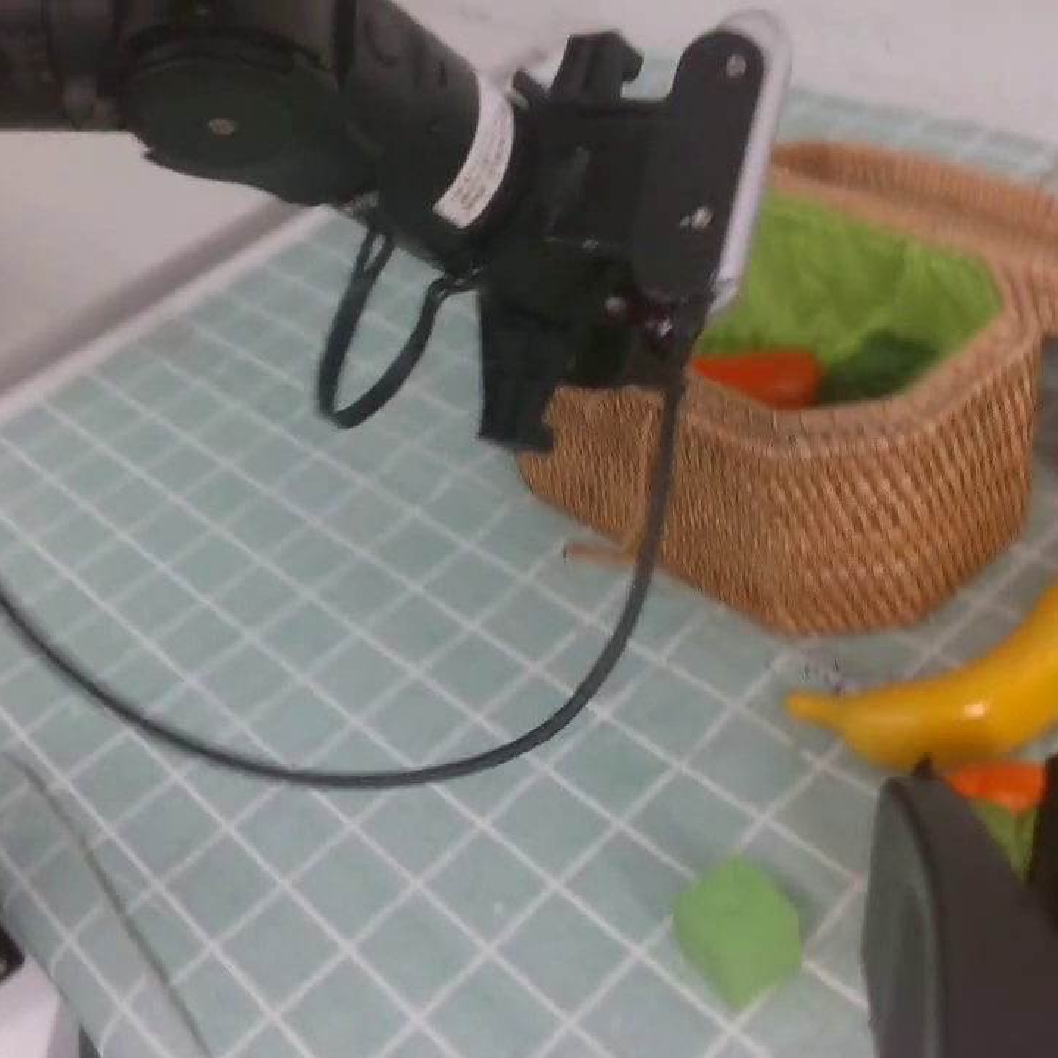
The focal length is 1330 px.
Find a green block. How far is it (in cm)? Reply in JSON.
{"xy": [735, 916], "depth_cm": 50.4}
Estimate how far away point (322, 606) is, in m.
0.741
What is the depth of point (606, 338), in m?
0.441
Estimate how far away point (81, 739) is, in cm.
70.5
